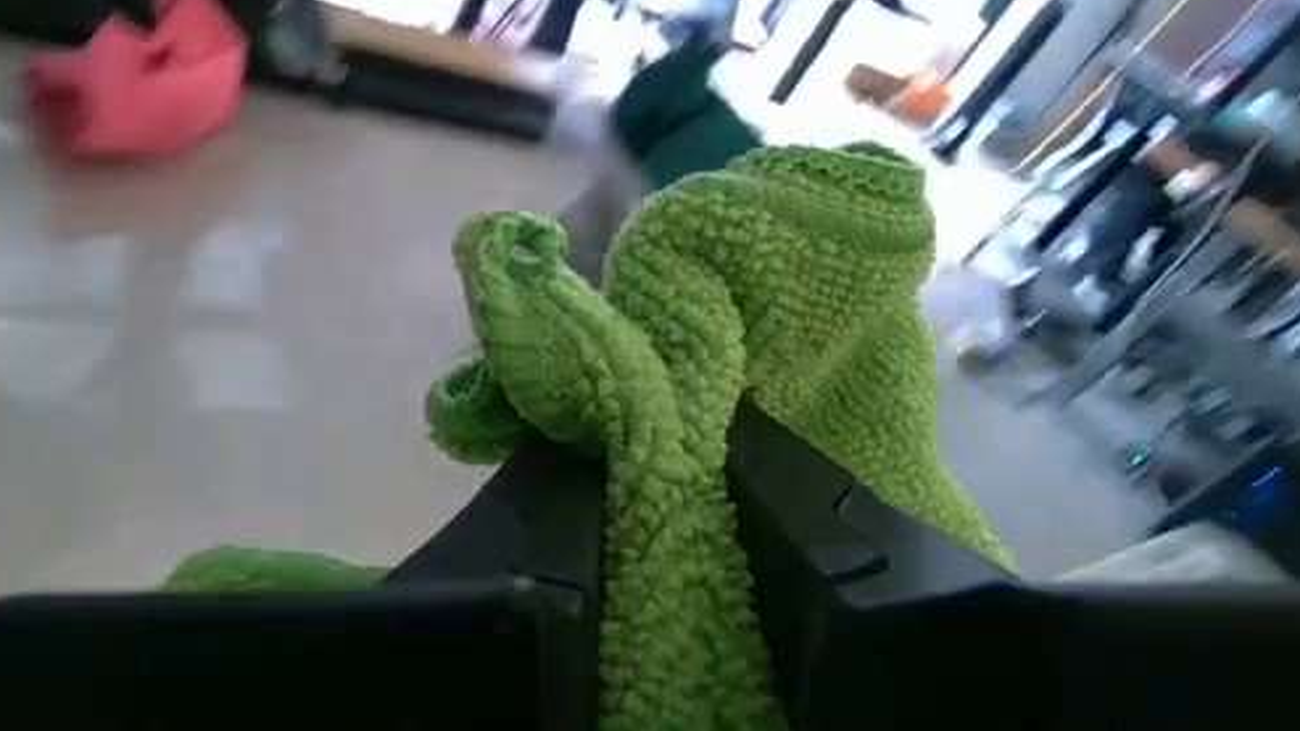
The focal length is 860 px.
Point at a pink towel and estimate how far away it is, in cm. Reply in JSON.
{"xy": [138, 93], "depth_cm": 48.9}
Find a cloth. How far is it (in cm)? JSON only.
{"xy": [771, 259], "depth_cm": 10.0}
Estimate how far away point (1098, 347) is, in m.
3.112
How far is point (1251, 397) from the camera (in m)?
2.744
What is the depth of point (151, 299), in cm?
44.1
